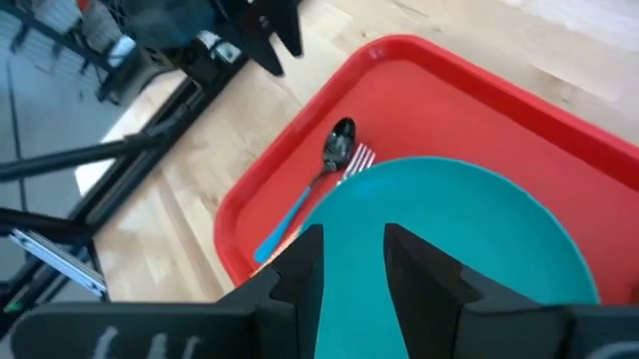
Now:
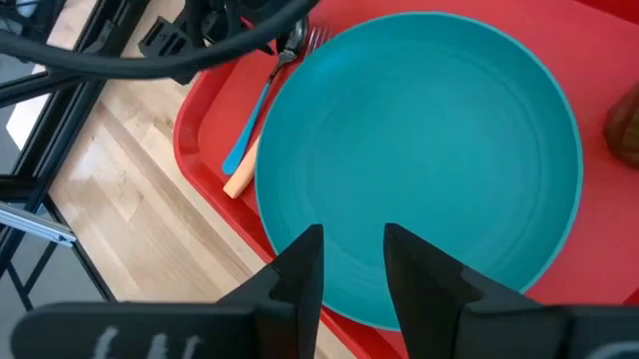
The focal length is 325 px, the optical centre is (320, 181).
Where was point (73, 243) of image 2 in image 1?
[102, 293]
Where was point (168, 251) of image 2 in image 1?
hidden
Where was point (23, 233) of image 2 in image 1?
[59, 274]
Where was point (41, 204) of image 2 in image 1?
[84, 250]
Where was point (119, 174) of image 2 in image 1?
[159, 236]
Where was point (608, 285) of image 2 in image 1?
out of view
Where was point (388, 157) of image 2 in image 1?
hidden
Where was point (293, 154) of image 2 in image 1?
hidden
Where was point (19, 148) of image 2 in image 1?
[81, 195]
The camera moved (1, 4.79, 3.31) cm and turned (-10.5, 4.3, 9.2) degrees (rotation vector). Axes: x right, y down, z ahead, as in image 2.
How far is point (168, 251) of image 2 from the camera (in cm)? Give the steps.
Same point in image 1: hidden, so can't triangulate
Depth: about 40.9 cm
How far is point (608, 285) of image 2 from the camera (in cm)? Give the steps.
Same point in image 1: out of view, so can't triangulate
Depth: about 22.8 cm
